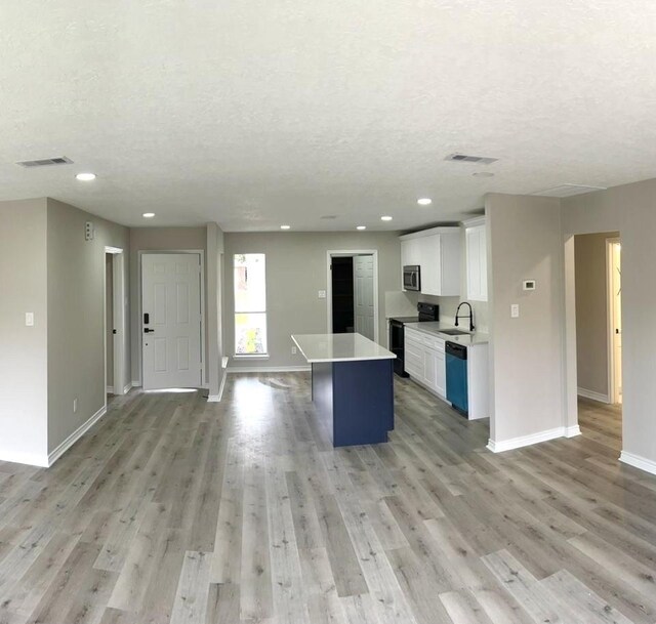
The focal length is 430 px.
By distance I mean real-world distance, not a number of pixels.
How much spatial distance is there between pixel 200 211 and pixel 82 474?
2.80 meters

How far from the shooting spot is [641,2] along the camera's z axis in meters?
1.24

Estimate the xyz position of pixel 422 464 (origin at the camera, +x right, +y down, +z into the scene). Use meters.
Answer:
(0.80, 1.29, 3.66)

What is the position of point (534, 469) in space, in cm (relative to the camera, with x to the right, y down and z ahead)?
(169, 129, 353)

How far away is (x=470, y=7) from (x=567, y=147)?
166cm

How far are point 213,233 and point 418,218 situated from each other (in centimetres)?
271

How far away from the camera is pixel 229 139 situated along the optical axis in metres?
2.35

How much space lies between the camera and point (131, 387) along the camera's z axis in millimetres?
6293

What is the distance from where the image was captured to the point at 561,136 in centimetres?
239

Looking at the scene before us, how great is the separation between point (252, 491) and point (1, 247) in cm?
305

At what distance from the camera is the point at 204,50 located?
1.47 m

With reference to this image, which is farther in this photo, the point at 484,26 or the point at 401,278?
the point at 401,278

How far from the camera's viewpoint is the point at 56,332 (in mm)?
3918

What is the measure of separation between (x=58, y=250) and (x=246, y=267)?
350cm

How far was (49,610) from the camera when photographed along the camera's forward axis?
80.9 inches

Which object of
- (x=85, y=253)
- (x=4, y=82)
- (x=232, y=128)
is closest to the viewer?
(x=4, y=82)

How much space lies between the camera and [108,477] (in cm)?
346

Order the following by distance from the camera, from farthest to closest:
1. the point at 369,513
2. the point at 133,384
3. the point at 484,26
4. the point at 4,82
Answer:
the point at 133,384 > the point at 369,513 > the point at 4,82 > the point at 484,26

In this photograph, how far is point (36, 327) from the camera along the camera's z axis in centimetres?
377

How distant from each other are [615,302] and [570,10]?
4871 mm

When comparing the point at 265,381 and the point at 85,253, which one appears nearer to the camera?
the point at 85,253

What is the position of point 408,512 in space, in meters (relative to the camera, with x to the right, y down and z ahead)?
(0.54, 1.35, 2.89)

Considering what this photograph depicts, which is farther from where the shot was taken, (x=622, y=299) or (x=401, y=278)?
(x=401, y=278)
